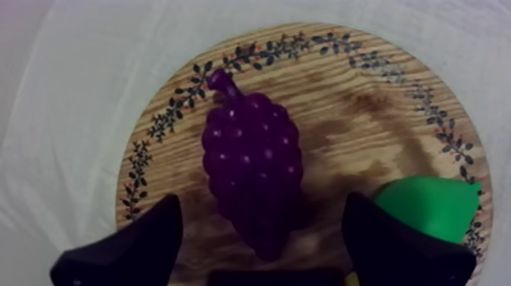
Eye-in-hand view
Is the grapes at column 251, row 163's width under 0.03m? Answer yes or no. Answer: no
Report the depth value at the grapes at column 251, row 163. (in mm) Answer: 180mm
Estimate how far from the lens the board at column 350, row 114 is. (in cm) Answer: 22.0cm
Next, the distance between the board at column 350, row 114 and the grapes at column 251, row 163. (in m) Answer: 0.093m
